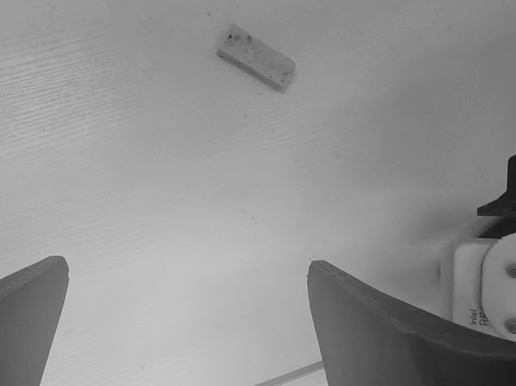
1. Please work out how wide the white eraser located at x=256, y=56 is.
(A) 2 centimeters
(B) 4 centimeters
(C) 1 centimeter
(A)
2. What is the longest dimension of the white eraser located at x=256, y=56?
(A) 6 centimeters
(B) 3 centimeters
(A)
